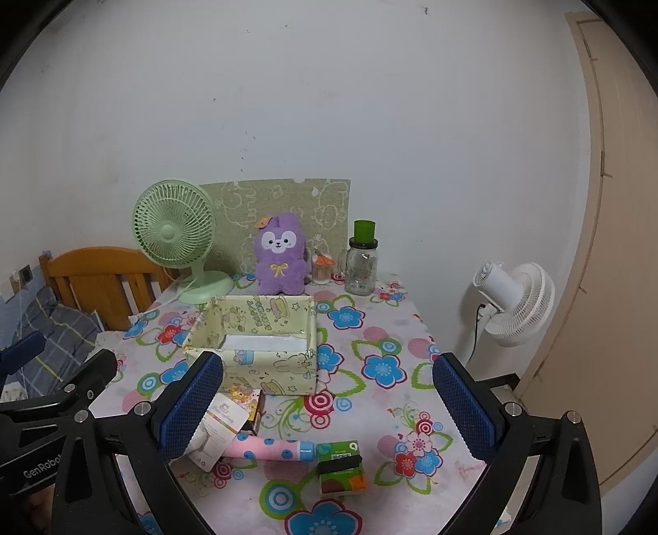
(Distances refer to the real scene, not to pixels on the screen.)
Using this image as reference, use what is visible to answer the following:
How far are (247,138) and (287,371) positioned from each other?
1.987 feet

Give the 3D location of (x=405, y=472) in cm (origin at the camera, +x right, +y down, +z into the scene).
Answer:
(10.2, 24.8, 25.0)

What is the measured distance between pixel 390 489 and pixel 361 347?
0.285 meters

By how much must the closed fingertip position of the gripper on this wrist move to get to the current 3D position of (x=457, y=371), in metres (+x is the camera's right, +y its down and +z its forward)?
(0.052, -0.001, -0.041)

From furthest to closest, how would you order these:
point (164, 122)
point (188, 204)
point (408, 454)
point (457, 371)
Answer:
1. point (164, 122)
2. point (188, 204)
3. point (408, 454)
4. point (457, 371)

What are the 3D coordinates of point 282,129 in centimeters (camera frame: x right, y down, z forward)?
(-12.1, -41.4, 59.2)

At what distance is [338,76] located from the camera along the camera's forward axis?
1.717 feet

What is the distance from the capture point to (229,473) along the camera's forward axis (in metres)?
0.241

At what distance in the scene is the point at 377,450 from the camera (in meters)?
0.287

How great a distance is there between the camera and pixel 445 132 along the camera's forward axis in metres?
0.595

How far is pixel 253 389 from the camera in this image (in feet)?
1.166

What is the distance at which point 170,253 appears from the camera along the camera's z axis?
1.656 ft

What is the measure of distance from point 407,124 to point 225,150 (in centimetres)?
52.1

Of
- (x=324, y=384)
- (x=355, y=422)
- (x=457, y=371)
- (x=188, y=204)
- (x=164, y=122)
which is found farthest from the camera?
(x=164, y=122)

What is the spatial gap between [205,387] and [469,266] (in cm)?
89.7

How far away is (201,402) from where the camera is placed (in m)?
0.083

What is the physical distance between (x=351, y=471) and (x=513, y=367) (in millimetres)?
1365

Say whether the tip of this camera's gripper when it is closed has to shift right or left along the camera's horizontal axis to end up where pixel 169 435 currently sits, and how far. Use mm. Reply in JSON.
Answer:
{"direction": "left", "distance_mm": 51}

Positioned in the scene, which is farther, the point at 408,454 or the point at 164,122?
the point at 164,122

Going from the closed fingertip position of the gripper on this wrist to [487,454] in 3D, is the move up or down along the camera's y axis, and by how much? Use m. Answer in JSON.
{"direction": "down", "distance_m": 0.019}

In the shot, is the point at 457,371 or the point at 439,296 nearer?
the point at 457,371

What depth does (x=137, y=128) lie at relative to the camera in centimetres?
52.8

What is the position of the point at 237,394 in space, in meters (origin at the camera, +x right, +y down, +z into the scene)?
(-0.136, 0.170, 0.339)

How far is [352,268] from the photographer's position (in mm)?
643

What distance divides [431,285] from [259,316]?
0.601m

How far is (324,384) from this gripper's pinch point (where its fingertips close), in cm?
29.9

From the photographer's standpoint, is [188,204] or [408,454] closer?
[408,454]
